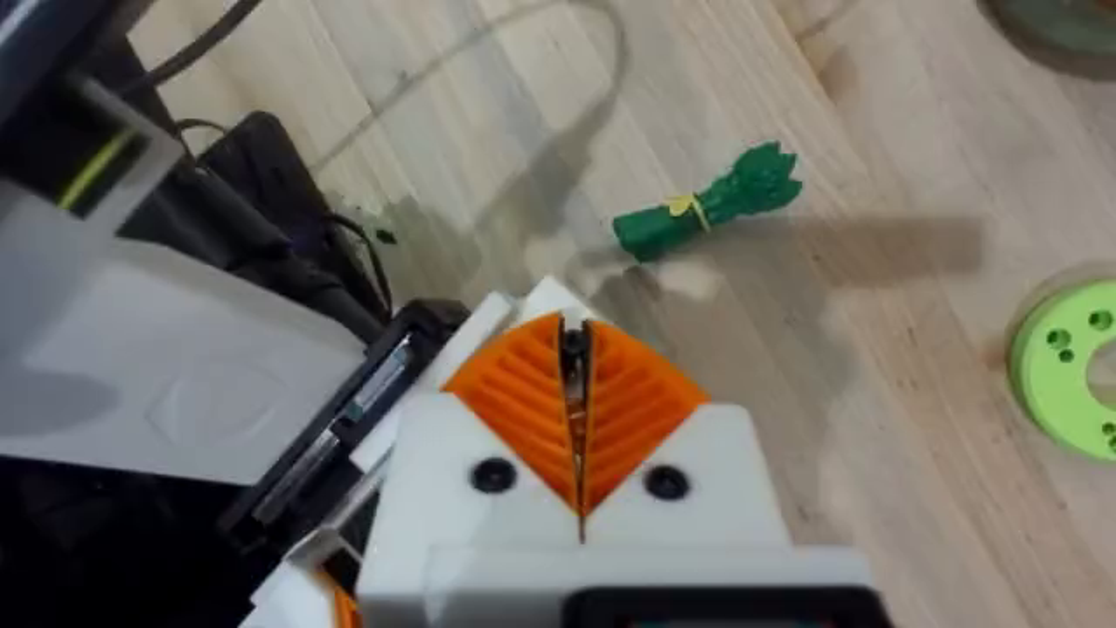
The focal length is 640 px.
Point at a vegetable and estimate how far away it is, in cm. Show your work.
Location: (708, 206)
Endpoints: (616, 238), (794, 166)
Size in pixels = √((794 - 616)² + (238 - 166)²) = 192 px
Physical size ≈ 9.7 cm
Depth = focal length · physical size / size in pixels = 640 · 9.7 / 192 = 32.3 cm
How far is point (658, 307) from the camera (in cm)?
37.1
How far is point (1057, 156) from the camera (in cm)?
31.5
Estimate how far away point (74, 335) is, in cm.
13.6
